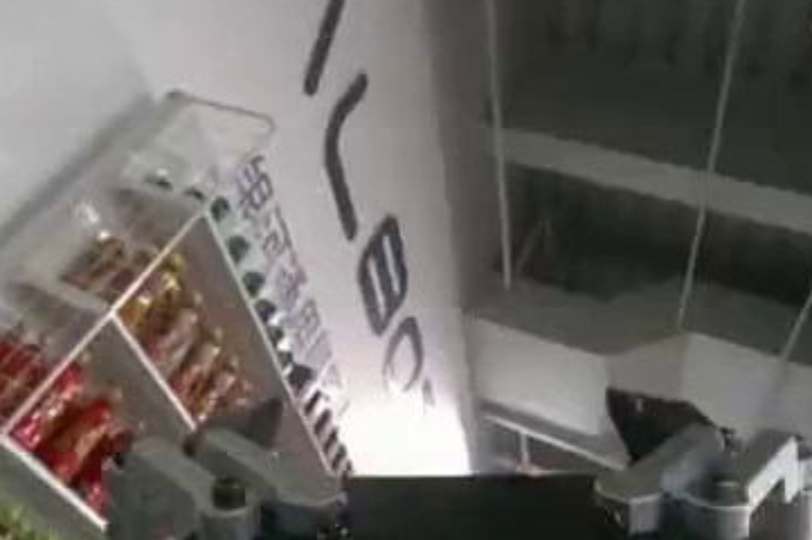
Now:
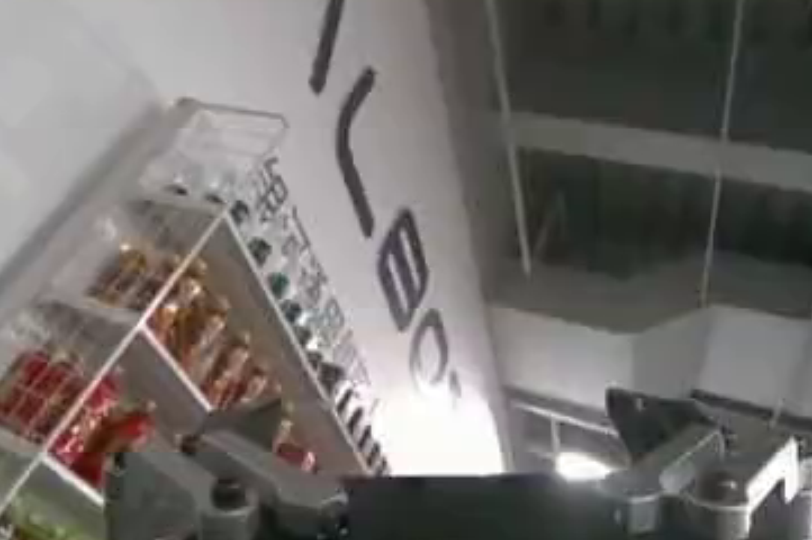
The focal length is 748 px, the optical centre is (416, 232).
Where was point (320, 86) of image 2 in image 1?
[313, 87]
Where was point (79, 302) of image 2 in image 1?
[52, 287]
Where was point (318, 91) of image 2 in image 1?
[310, 92]
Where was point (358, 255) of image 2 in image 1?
[339, 258]
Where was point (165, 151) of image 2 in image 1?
[150, 143]
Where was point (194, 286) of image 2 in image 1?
[169, 279]
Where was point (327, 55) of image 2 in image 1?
[322, 56]
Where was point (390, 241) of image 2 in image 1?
[372, 246]
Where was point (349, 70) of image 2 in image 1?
[343, 74]
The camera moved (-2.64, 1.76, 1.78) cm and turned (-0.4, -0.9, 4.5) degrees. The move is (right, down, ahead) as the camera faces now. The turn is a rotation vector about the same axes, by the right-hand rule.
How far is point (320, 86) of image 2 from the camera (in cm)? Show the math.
Match in image 1: (313, 87)
Lens distortion: small
Without the rotation = (313, 87) rotated by (0.4, 0.9, -4.5) degrees = (314, 90)
Shift in x = 314 − 320 = -6 px, too small to triangulate
Depth by eye ≈ 273.9 cm
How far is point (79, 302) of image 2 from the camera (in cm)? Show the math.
Match in image 1: (52, 287)
Lens distortion: small
Without the rotation = (52, 287) rotated by (0.4, 0.9, -4.5) degrees = (72, 309)
Shift in x = 72 − 79 = -7 px, too small to triangulate
Depth by eye ≈ 164.7 cm
